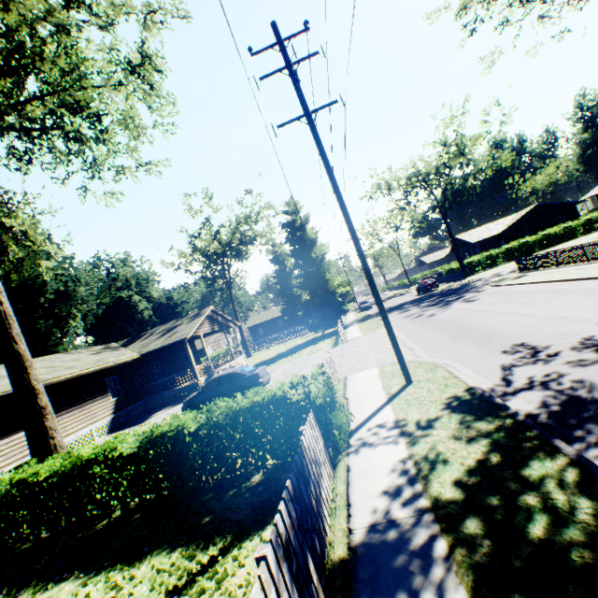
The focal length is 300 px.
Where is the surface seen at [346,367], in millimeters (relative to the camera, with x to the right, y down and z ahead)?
(2236, 3255, 14172)

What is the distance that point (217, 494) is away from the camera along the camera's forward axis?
21.8ft

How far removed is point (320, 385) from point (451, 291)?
28.4 meters

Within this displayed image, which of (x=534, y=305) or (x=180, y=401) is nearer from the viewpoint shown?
(x=534, y=305)

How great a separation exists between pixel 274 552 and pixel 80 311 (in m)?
36.7

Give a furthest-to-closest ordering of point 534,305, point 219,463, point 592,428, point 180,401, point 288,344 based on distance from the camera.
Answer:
1. point 288,344
2. point 180,401
3. point 534,305
4. point 219,463
5. point 592,428

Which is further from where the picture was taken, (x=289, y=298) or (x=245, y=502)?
(x=289, y=298)

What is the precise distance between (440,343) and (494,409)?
22.5ft

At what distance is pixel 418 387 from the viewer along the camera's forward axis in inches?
327

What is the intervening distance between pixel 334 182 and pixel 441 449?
292 inches

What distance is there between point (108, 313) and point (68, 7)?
5157cm

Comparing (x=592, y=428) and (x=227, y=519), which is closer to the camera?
(x=592, y=428)

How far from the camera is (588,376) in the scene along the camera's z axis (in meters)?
5.97

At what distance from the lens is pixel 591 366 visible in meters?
6.27

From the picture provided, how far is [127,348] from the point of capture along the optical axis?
2611 cm

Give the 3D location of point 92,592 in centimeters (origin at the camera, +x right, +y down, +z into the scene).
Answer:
(-338, 482, 491)

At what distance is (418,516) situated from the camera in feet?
12.9

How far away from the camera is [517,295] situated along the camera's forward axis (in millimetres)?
16484

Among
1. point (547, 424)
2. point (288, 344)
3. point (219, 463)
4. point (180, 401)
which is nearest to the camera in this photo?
point (547, 424)

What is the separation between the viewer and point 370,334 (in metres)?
21.2

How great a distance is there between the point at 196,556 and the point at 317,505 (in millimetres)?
2391

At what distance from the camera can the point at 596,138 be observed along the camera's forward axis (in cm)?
7956

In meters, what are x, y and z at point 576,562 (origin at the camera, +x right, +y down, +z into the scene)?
(2.55, 2.43, 2.75)
